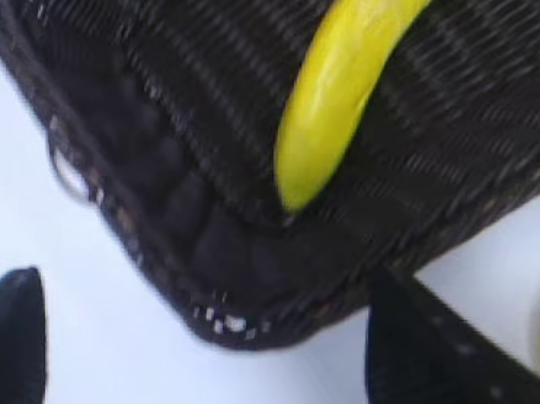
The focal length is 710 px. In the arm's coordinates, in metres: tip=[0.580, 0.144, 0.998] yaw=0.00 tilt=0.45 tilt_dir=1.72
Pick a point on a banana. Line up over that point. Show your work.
Banana: pixel (377, 22)
Going straight down, the gripper lands at: (229, 244)
Offset right in the picture ≈ 0.062 m
Offset up in the picture ≈ 0.094 m
Picture right, in the arm's axes = (cos(yaw), sin(yaw)) = (cos(0.00), sin(0.00)) = (1.000, 0.000)
Picture up, in the arm's axes = (-sin(yaw), cos(yaw)) = (0.000, 1.000)
Move = offset right × picture right + offset up × picture up = 0.062 × (1.000, 0.000) + 0.094 × (0.000, 1.000) = (0.062, 0.094) m
Goal = tip + move = (0.580, 0.144) + (0.062, 0.094) = (0.642, 0.238) m
Distance to move = √(0.062² + 0.094²) = 0.113 m
Lined up already (within 0.02 m)? 0.113 ≥ 0.02, so no
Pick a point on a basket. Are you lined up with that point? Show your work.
Basket: pixel (105, 166)
Going straight down, the gripper lands at: (229, 244)
Offset right in the picture ≈ -0.048 m
Offset up in the picture ≈ 0.032 m
Picture right, in the arm's axes = (cos(yaw), sin(yaw)) = (cos(0.00), sin(0.00)) = (1.000, 0.000)
Picture up, in the arm's axes = (-sin(yaw), cos(yaw)) = (0.000, 1.000)
Move = offset right × picture right + offset up × picture up = -0.048 × (1.000, 0.000) + 0.032 × (0.000, 1.000) = (-0.048, 0.032) m
Goal = tip + move = (0.580, 0.144) + (-0.048, 0.032) = (0.532, 0.176) m
Distance to move = √((-0.048)² + 0.032²) = 0.058 m
Lined up (within 0.02 m)? 0.058 ≥ 0.02, so no
